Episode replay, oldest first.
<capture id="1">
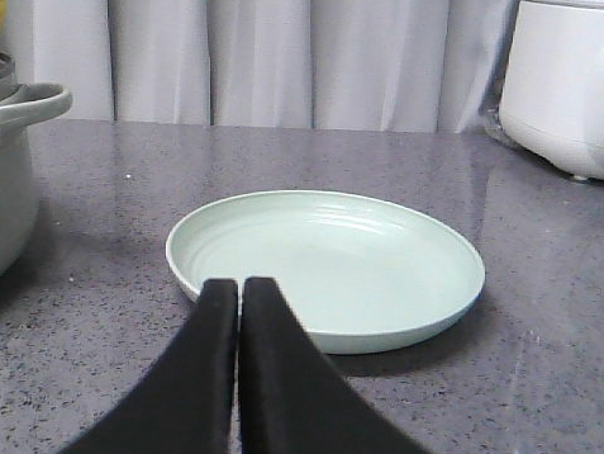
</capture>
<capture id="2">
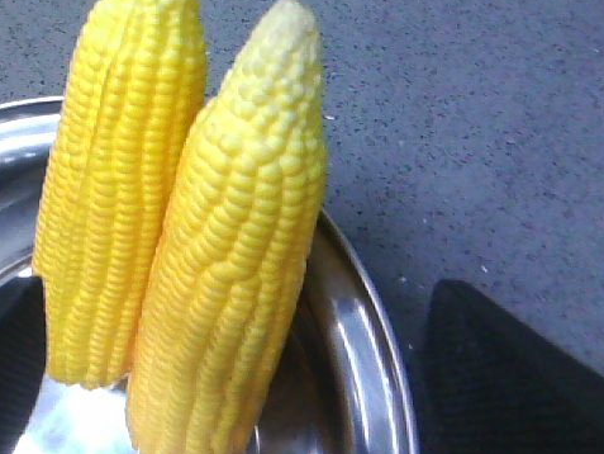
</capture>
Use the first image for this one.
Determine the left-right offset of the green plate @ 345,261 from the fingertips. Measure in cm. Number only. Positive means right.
7.3
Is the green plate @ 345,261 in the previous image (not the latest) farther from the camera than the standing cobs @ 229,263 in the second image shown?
Yes
